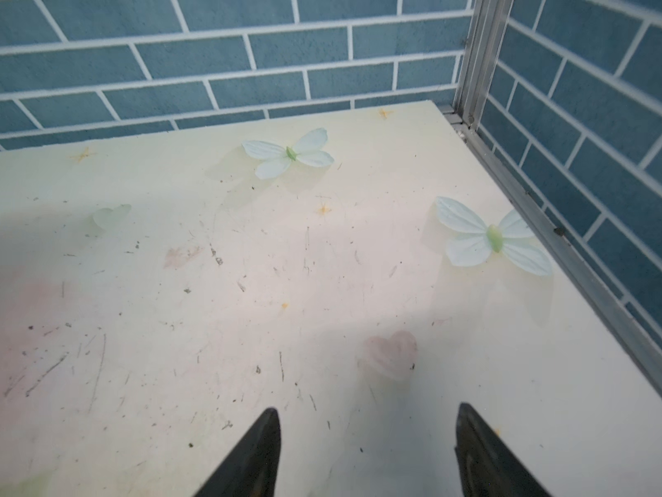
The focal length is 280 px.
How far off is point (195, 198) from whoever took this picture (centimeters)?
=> 31.0 cm
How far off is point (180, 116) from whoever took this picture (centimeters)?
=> 41.5 cm
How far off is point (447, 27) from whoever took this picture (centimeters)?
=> 36.2 cm
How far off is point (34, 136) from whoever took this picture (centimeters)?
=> 41.9 cm
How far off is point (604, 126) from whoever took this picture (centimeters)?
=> 22.9 cm
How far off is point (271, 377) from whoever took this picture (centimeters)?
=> 18.4 cm
